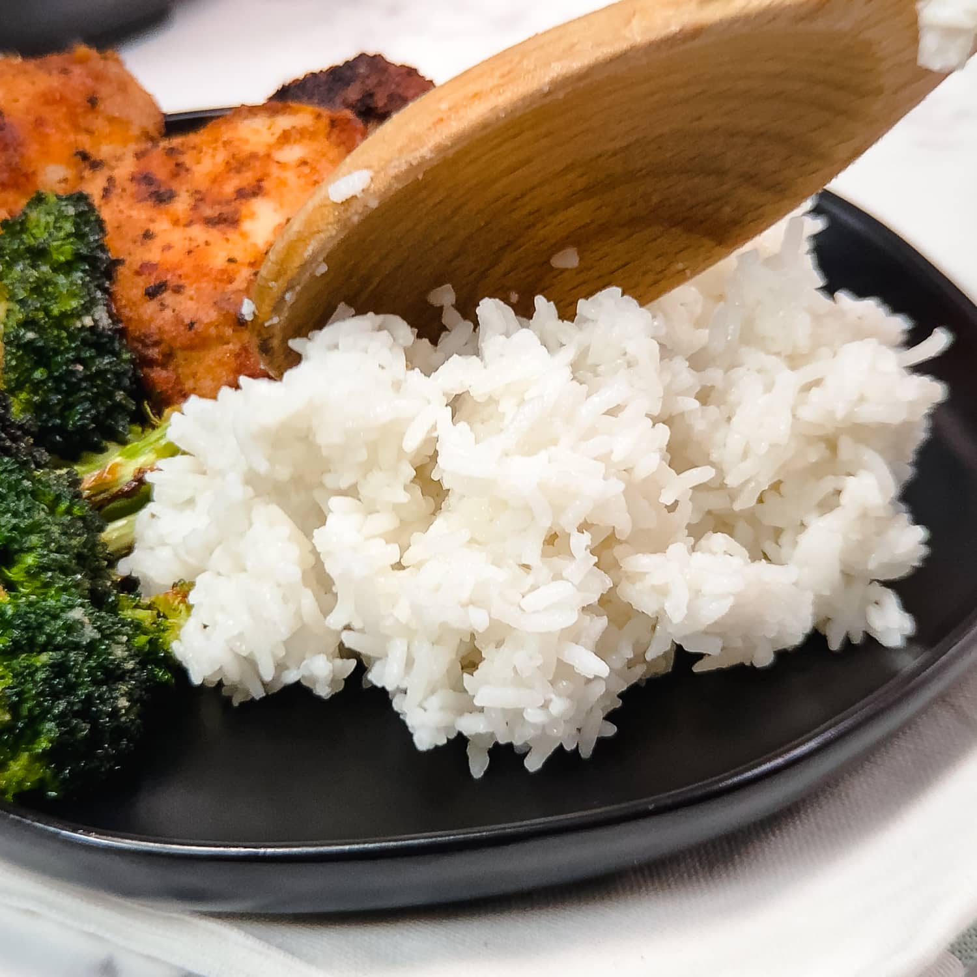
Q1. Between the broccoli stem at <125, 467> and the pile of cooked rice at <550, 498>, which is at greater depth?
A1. The broccoli stem.

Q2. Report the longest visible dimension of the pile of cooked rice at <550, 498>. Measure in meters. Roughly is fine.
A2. 0.12 m.

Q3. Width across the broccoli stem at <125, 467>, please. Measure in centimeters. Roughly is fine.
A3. 1 cm.

